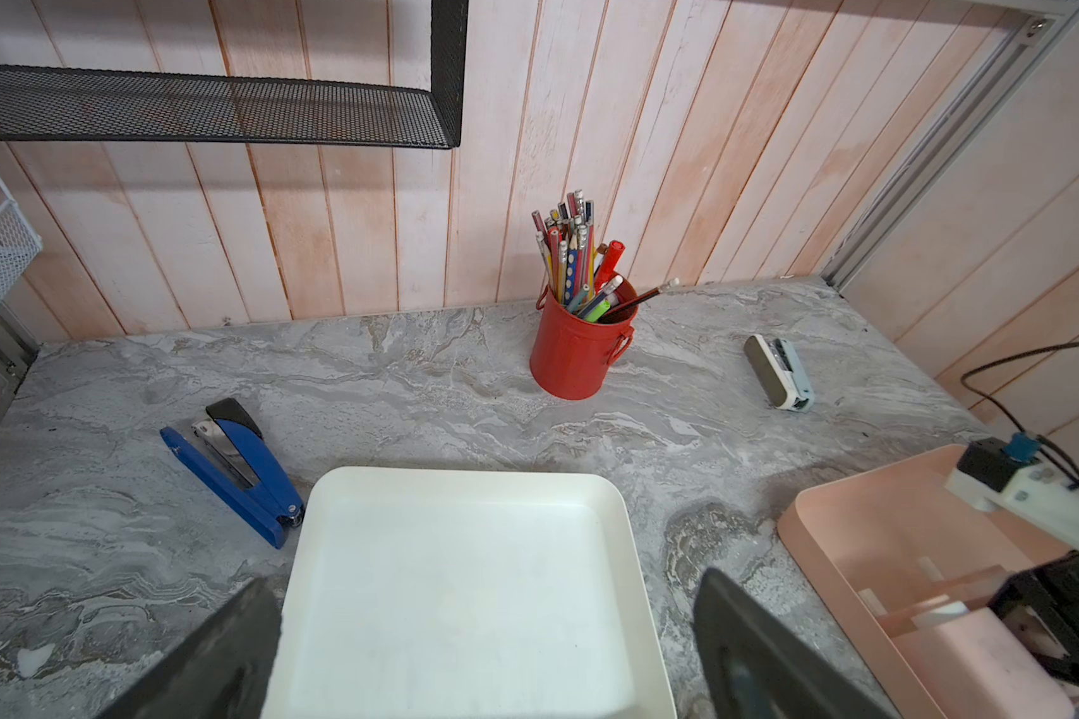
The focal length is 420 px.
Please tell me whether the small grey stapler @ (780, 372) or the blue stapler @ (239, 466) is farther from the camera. The small grey stapler.
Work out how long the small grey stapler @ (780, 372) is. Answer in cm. 10.0 cm.
